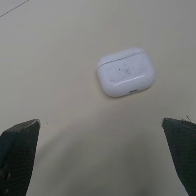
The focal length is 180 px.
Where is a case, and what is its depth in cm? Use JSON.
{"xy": [126, 73], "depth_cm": 14.9}
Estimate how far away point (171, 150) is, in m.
0.09
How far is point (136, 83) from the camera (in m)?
0.15
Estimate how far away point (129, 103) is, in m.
0.16
